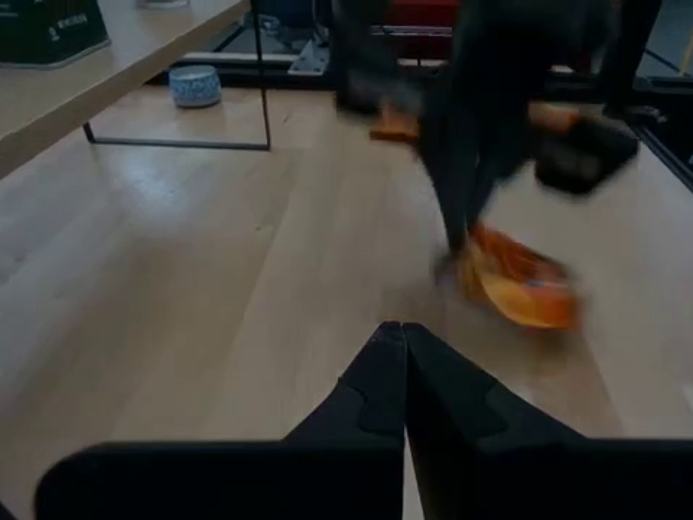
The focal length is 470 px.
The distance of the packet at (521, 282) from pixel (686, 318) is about 118 mm.
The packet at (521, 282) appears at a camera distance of 282 mm.
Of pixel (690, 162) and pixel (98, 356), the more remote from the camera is pixel (690, 162).
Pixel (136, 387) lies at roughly 255 mm from the camera.
